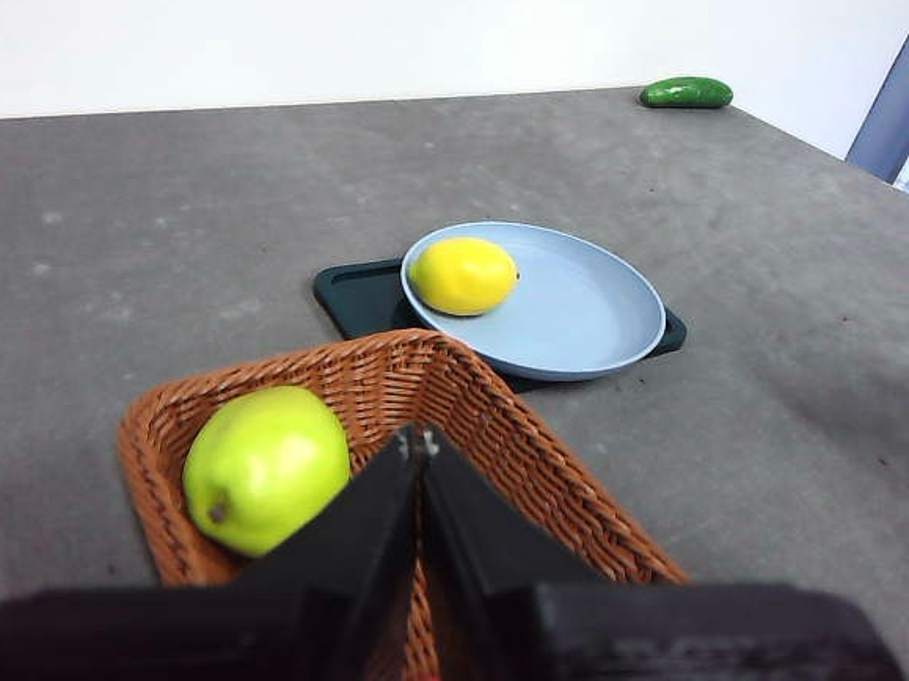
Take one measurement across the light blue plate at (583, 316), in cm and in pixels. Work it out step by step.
True size ≈ 20.1 cm
Edge pixels: (401, 277), (665, 326)
Size in pixels = √((665 - 401)² + (326 - 277)²) = 269 px
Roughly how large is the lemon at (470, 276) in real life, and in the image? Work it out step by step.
True size ≈ 8.0 cm
Edge pixels: (408, 276), (517, 276)
Size in pixels = 517 - 408 = 109 px
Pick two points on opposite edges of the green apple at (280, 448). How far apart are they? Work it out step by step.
True size ≈ 7.6 cm
Edge pixels: (200, 529), (324, 405)
Size in pixels = √((324 - 200)² + (529 - 405)²) = 175 px
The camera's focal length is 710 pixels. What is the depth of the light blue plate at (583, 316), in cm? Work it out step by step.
Distance from the camera = focal length × true size / size in pixels = 710 × 20.1 / 269 = 53.1 cm
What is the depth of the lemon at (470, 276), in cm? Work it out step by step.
Distance from the camera = focal length × true size / size in pixels = 710 × 8.0 / 109 = 52.1 cm
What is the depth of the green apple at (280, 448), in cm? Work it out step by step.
Distance from the camera = focal length × true size / size in pixels = 710 × 7.6 / 175 = 30.8 cm
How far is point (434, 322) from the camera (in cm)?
50.7
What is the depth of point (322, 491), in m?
0.32
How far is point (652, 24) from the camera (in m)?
1.02
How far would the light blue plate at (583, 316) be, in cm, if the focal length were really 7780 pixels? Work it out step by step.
Distance from the camera = focal length × true size / size in pixels = 7780 × 20.1 / 269 = 581.3 cm
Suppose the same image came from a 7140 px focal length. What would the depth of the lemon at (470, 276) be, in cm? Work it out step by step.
Distance from the camera = focal length × true size / size in pixels = 7140 × 8.0 / 109 = 524.0 cm
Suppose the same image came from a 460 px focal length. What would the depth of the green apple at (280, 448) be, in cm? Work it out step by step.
Distance from the camera = focal length × true size / size in pixels = 460 × 7.6 / 175 = 20.0 cm
